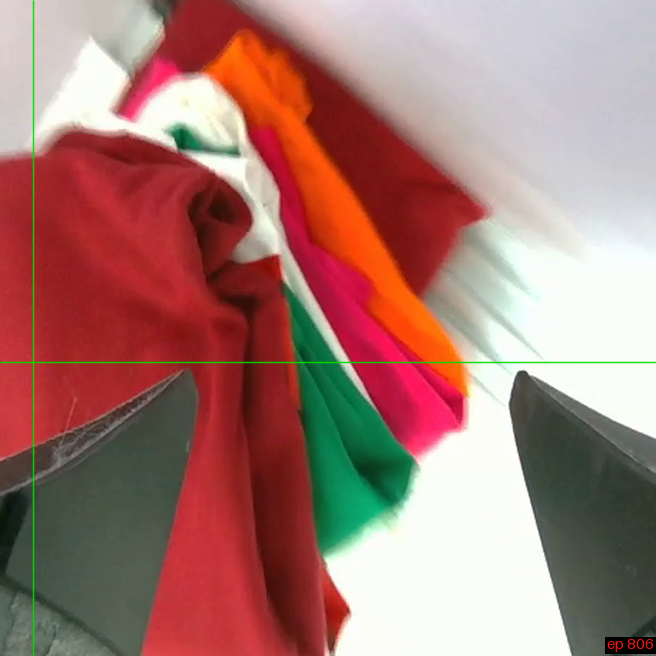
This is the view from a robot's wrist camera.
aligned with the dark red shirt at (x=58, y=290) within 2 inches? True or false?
False.

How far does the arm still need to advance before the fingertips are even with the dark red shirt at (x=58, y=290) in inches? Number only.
2.6

